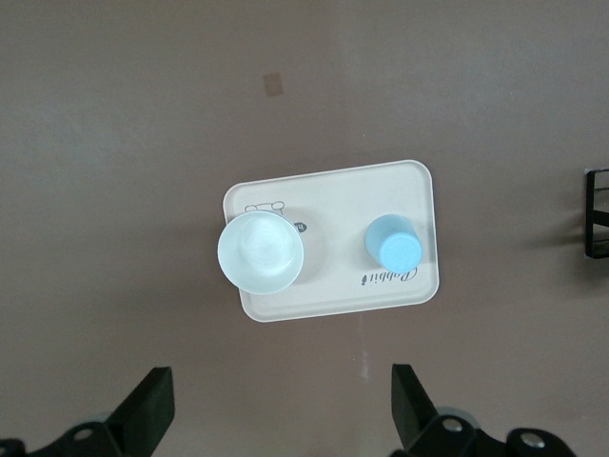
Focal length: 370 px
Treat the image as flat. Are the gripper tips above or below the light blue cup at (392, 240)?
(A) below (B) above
(A)
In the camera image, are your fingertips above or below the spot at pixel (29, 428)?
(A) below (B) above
(B)
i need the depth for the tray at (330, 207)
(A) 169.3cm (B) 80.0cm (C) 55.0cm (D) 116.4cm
(C)
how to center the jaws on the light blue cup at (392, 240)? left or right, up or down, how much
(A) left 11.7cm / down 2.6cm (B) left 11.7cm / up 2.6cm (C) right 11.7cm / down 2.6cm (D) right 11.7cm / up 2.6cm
(D)
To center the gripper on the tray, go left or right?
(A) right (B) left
(A)
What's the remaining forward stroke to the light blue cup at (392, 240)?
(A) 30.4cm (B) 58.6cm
(A)
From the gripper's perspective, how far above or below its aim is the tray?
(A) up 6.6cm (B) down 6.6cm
(A)
